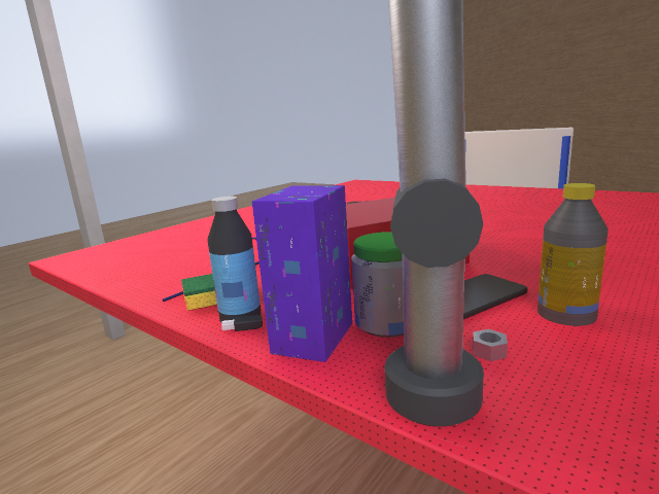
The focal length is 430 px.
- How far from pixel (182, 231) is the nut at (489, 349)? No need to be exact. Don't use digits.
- eighty-three centimetres
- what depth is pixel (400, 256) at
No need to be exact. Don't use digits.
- forty-six centimetres
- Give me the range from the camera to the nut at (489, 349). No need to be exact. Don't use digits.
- forty-three centimetres
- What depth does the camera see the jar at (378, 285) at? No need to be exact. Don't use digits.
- forty-seven centimetres
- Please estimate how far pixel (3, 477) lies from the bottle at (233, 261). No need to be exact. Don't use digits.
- one hundred thirty centimetres
